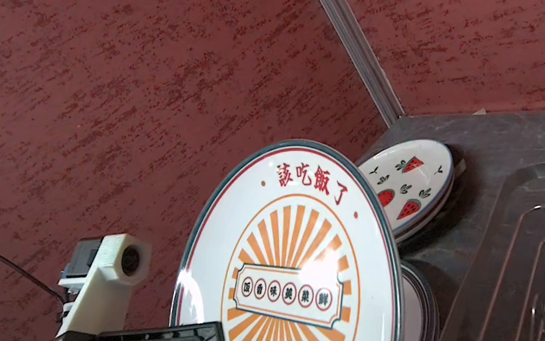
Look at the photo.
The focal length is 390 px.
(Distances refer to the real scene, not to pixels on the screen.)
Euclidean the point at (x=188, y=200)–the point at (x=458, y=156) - 450 millimetres
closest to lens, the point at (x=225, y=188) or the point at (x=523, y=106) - the point at (x=225, y=188)
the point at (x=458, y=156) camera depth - 502 millimetres
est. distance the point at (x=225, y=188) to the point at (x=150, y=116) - 427 millimetres
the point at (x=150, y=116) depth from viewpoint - 683 millimetres
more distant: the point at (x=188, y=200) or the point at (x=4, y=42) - the point at (x=188, y=200)
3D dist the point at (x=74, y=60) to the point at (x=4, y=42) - 79 millimetres
